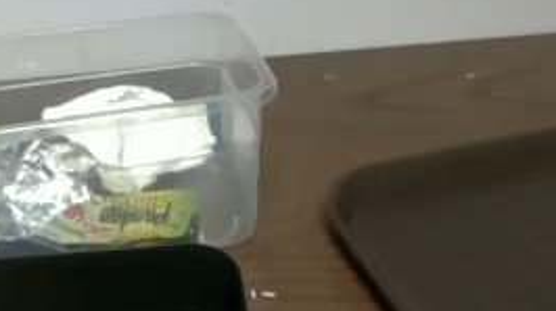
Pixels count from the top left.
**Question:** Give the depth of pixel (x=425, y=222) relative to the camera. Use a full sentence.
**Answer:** The z-distance from the camera to pixel (x=425, y=222) is 0.408 metres.

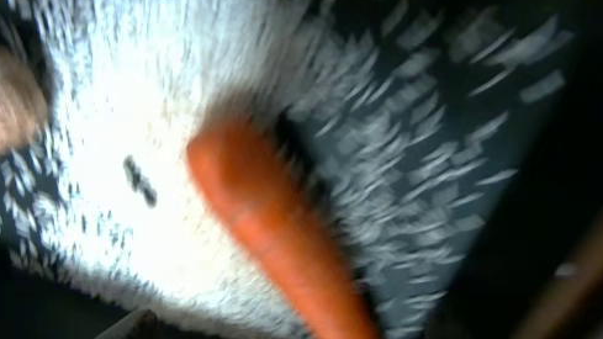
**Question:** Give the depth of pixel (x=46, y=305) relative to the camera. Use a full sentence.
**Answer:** The z-distance from the camera to pixel (x=46, y=305) is 0.195 metres.

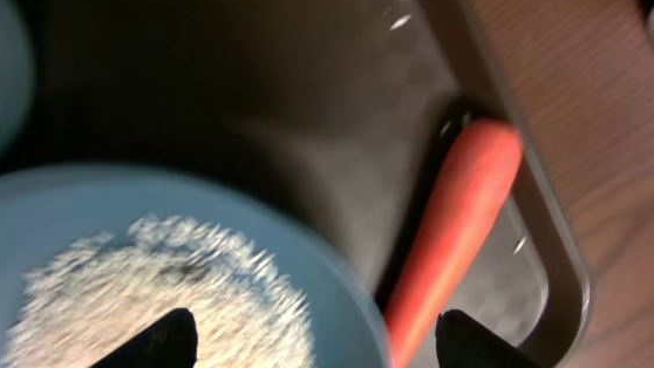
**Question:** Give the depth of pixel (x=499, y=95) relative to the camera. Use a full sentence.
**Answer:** The z-distance from the camera to pixel (x=499, y=95) is 0.171 metres.

